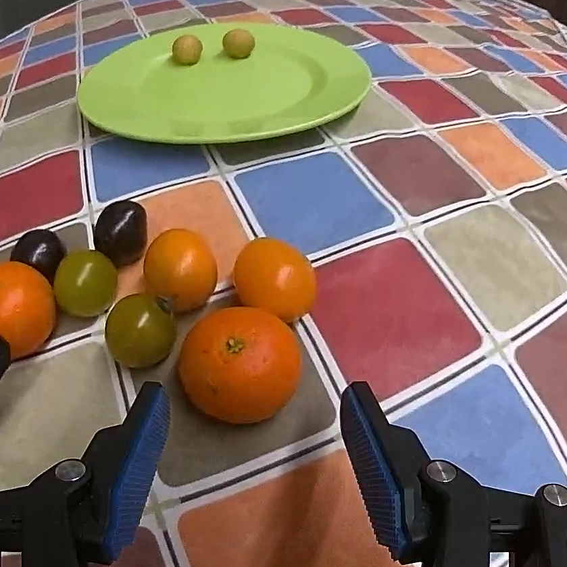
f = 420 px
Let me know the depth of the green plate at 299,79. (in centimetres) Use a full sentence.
From the lens, the green plate at 299,79 is about 30.0 centimetres away.
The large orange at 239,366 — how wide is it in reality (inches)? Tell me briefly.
For the large orange at 239,366, the width is 1.6 inches.
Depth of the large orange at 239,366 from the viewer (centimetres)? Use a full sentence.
The large orange at 239,366 appears at a camera distance of 12.7 centimetres.
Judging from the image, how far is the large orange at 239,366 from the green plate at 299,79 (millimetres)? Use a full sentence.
The actual distance between the large orange at 239,366 and the green plate at 299,79 is close to 256 millimetres.
